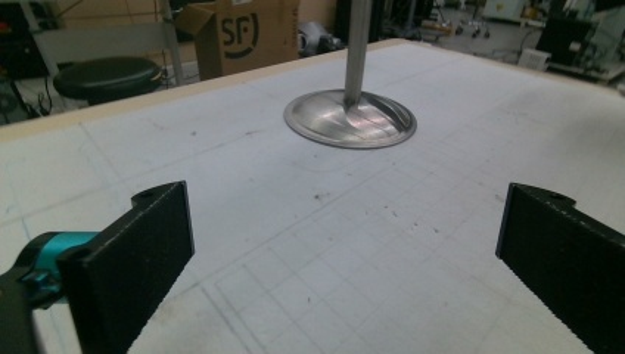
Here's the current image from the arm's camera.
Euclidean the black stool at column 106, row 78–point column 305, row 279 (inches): 42.4
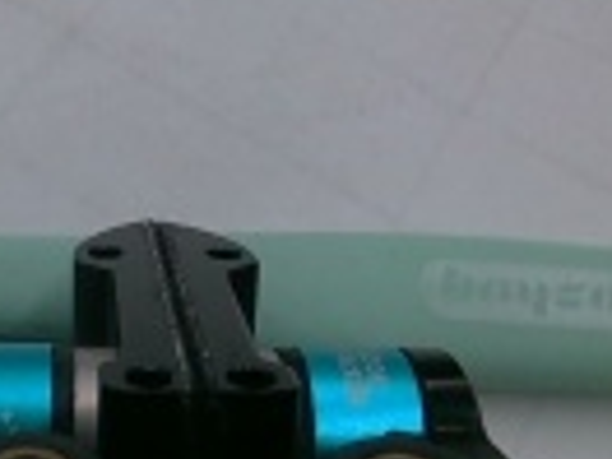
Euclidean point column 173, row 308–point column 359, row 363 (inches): 0.6
